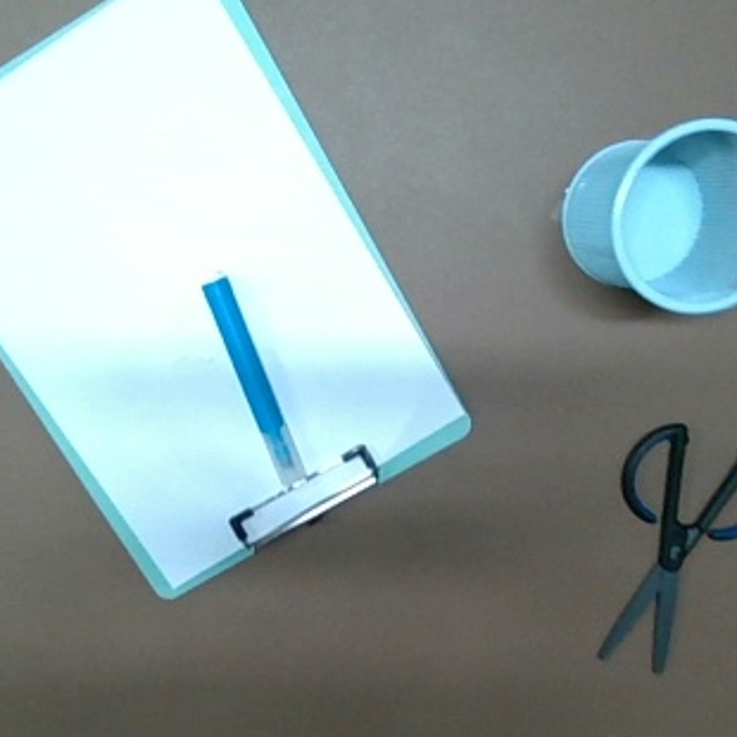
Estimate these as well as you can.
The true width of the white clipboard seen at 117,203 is 222 millimeters.
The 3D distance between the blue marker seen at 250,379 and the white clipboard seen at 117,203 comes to 124 millimeters.
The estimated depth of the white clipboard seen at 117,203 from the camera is 518 millimeters.
